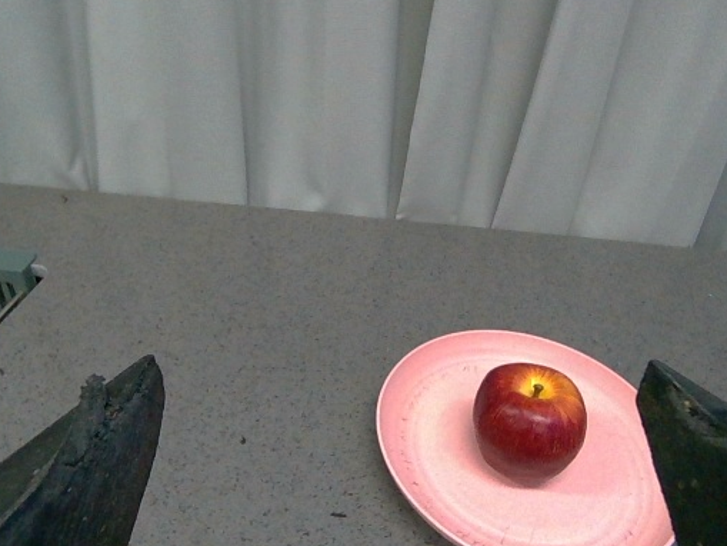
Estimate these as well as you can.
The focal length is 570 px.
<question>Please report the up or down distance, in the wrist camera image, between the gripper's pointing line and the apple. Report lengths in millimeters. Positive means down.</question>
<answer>205</answer>
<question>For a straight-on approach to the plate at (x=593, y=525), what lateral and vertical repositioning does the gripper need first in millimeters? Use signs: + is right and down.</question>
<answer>[164, 281]</answer>
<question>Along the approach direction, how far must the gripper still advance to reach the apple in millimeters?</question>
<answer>211</answer>
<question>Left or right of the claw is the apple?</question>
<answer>right</answer>
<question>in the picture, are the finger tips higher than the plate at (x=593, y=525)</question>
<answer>yes</answer>
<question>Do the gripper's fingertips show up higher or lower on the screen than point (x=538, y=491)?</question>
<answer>higher</answer>
